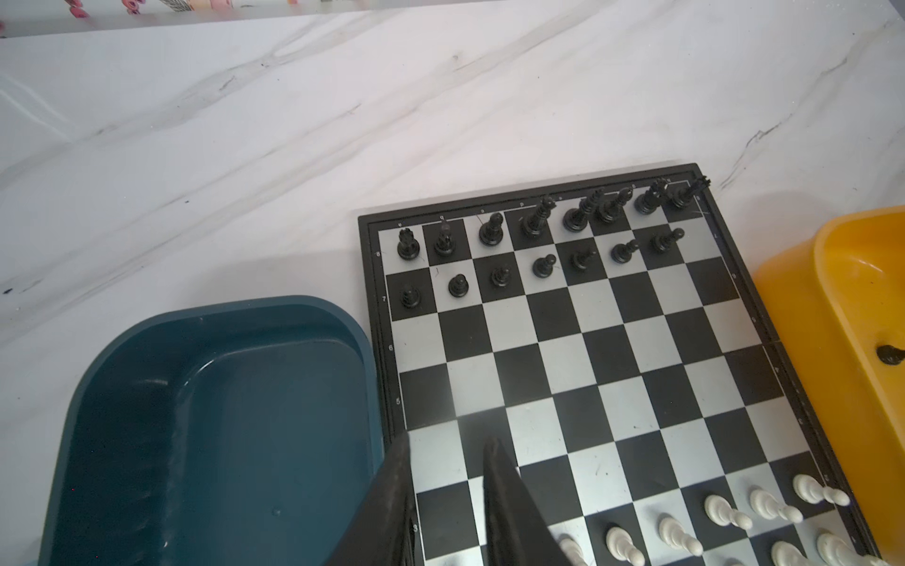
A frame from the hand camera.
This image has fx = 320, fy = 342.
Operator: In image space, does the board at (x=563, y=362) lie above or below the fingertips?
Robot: above
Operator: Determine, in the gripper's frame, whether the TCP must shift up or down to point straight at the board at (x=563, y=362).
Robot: down
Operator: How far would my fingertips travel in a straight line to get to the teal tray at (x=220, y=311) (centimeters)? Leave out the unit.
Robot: 16.9
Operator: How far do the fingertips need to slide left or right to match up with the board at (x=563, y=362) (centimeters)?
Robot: right: 8.9
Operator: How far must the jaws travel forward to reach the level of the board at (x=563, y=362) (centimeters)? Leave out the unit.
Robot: 12.4
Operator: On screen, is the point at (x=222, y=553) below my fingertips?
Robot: yes
